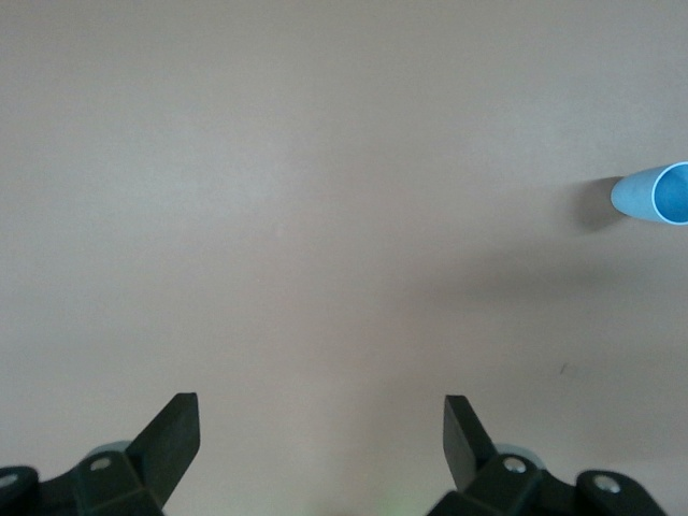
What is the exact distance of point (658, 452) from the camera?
669 millimetres

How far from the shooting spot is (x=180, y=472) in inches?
5.39

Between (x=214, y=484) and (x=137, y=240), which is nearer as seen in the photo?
(x=137, y=240)

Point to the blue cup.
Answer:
(656, 194)

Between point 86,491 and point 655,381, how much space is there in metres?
0.791

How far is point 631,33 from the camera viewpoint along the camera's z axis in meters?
0.577

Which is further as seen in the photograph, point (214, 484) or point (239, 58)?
point (214, 484)

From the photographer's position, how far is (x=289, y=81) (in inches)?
23.17

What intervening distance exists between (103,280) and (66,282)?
0.192 feet

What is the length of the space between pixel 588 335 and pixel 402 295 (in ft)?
0.977

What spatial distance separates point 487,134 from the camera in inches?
23.57

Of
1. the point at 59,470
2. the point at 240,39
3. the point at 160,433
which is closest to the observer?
the point at 160,433

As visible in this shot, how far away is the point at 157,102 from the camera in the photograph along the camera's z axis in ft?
1.946

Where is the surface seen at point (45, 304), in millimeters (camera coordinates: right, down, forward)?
(-466, 65, 638)

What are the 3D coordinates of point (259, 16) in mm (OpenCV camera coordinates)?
(-122, -342, 575)

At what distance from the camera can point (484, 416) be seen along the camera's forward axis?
661 mm

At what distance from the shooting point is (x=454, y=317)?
2.095 ft

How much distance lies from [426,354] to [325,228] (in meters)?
0.249
